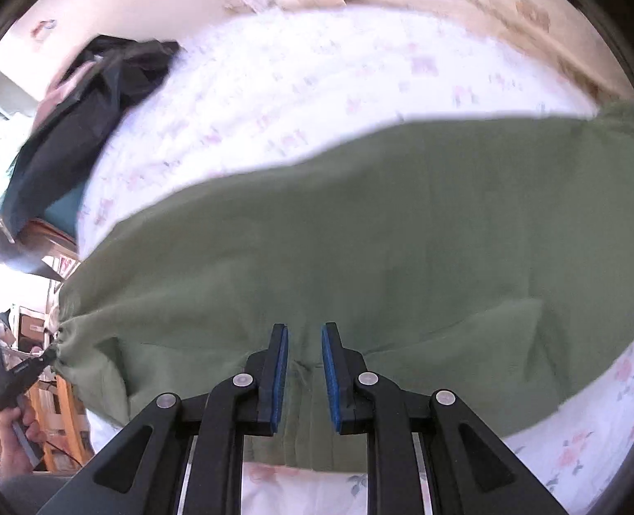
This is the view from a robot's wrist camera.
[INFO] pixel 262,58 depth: 39.1 cm
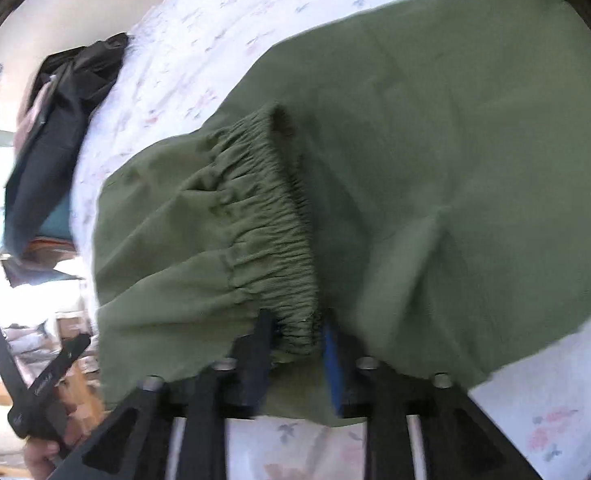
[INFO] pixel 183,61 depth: 29.0 cm
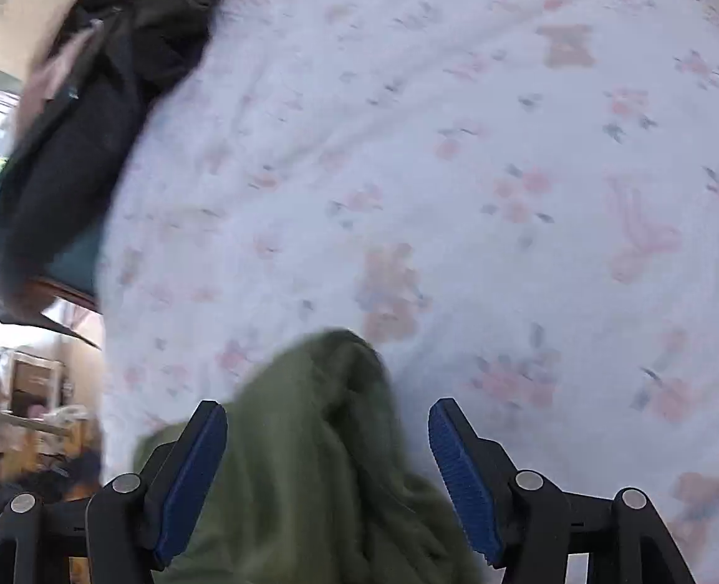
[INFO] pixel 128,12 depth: 67.3 cm
